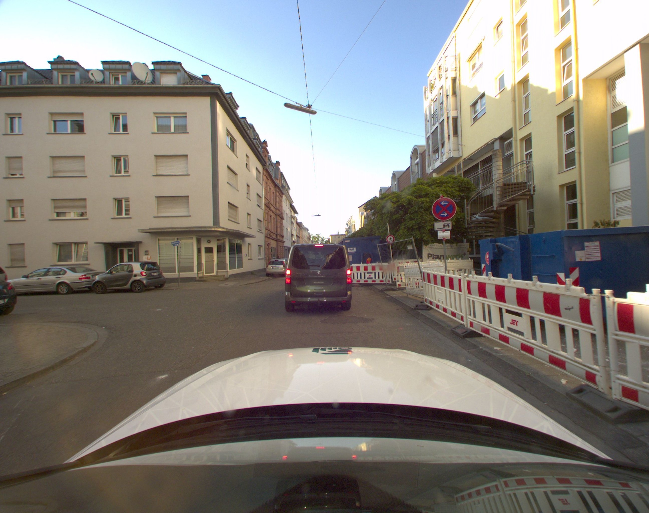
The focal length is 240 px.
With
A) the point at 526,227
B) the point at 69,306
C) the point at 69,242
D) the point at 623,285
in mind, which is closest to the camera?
the point at 623,285

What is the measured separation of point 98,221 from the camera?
51.4ft

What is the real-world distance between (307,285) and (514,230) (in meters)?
13.1

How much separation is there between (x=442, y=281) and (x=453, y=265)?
6.12 m

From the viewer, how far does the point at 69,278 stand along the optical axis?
1235cm

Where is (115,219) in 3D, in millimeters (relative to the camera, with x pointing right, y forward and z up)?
(-13877, 15759, 2270)

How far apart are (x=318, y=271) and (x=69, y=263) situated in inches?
753

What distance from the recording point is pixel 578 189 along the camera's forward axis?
926 centimetres

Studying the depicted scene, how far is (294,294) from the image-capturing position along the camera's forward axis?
21.1 ft

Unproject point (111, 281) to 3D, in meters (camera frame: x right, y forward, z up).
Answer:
(-10.78, 12.00, -1.29)

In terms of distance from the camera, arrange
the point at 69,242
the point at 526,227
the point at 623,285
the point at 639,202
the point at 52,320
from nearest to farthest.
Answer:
the point at 623,285 → the point at 52,320 → the point at 639,202 → the point at 526,227 → the point at 69,242

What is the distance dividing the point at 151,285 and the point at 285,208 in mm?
33025

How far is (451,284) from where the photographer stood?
4.99m

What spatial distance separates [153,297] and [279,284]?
5745 millimetres

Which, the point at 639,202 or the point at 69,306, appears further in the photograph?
the point at 69,306

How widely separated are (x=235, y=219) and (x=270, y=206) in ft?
37.7

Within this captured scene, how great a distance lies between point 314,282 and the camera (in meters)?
6.42

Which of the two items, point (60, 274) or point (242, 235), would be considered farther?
point (242, 235)

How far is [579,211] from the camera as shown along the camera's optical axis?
9.25m

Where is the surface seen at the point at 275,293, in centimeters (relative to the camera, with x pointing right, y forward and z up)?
(-223, 1004, -158)

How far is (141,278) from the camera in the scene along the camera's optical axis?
39.8 ft

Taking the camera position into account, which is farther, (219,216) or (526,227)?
(219,216)

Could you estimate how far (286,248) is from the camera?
4194 centimetres
